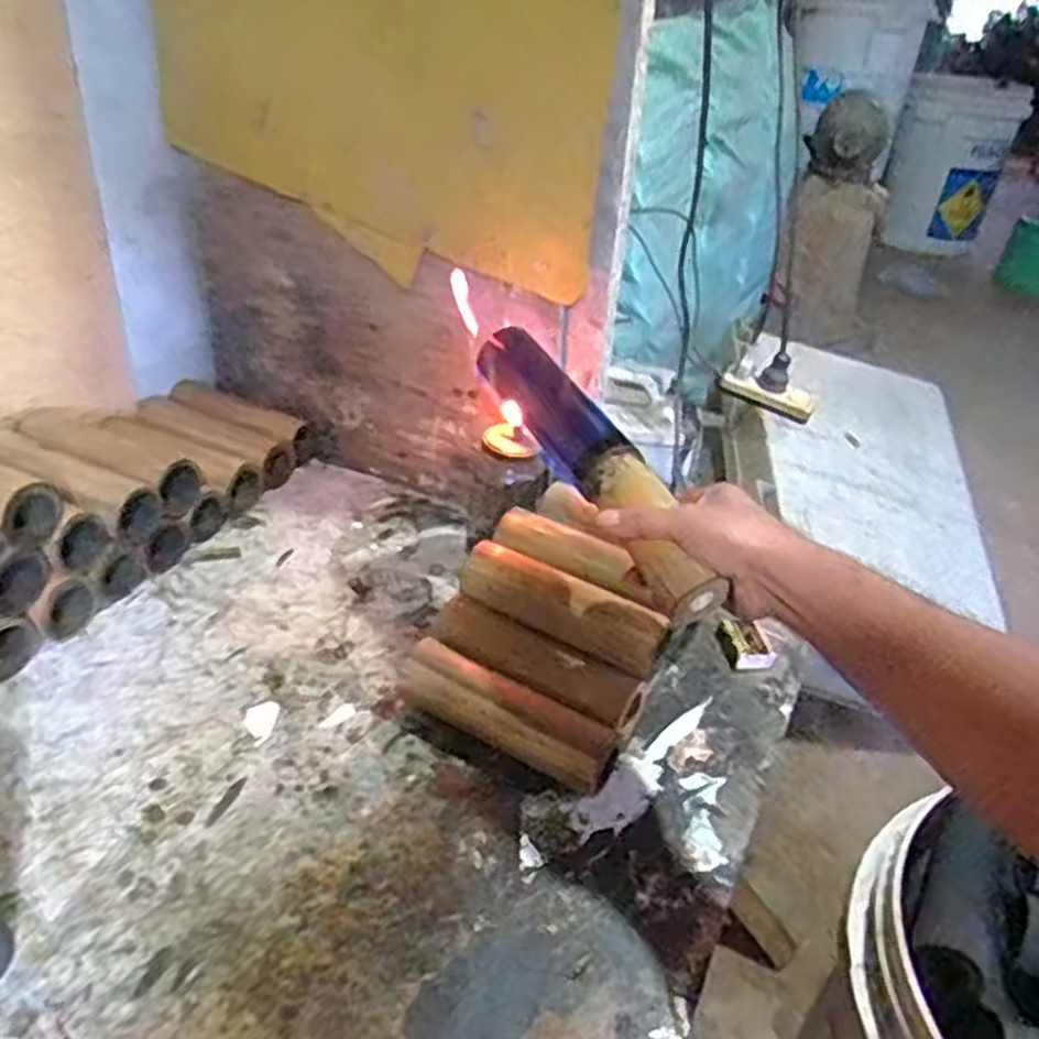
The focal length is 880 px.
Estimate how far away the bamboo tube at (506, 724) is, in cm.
67.2
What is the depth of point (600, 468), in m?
0.627
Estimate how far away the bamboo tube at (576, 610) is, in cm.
71.2
